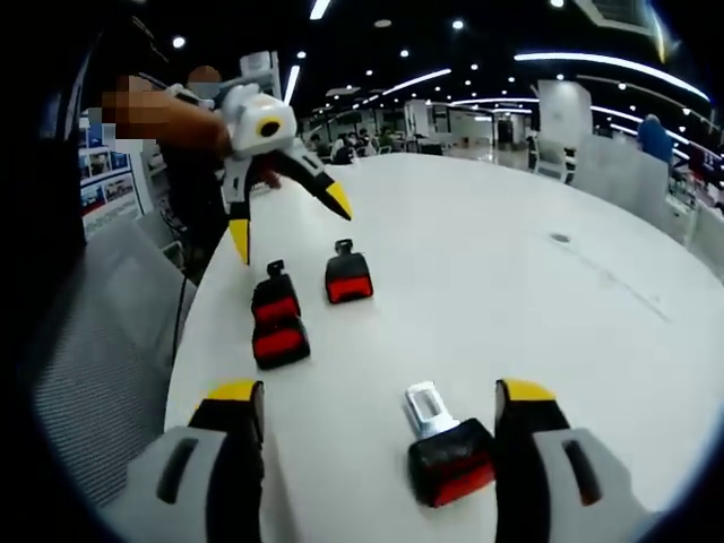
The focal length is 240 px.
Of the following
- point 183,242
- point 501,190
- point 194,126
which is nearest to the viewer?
point 194,126

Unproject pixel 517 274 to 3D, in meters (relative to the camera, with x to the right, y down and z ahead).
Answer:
(0.185, -0.005, 0.261)

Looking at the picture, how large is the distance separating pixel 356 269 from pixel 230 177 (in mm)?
185

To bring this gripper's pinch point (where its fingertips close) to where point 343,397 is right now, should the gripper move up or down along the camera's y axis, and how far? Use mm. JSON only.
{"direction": "down", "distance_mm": 30}

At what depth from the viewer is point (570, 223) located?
1.224ft

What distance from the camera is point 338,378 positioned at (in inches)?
7.10

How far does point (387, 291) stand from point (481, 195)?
45.6cm

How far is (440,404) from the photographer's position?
0.452ft

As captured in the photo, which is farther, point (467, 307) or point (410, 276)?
point (410, 276)

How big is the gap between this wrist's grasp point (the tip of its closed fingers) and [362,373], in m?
0.059

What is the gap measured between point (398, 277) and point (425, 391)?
160 mm

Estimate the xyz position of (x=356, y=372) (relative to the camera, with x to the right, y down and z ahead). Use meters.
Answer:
(-0.011, 0.077, 0.184)

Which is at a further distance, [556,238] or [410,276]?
[556,238]

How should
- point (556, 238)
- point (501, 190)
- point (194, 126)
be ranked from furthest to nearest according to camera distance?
point (501, 190) → point (556, 238) → point (194, 126)

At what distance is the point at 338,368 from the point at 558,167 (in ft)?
9.845

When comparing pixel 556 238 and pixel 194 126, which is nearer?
pixel 194 126

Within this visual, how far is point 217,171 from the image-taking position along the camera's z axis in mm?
836

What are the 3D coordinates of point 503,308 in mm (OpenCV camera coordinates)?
(138, 31, 219)

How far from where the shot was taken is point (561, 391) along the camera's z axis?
0.127 m

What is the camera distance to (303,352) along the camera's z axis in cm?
19.3

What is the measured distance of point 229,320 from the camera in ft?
0.841

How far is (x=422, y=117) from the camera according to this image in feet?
15.840

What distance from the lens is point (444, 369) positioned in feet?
0.572

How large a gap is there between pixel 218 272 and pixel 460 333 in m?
0.402

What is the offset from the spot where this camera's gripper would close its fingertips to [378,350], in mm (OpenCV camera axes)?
(3, 1, 75)

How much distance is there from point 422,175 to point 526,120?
17.603 ft

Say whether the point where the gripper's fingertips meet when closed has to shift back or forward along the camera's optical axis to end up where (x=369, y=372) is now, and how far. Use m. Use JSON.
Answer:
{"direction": "forward", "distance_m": 0.057}
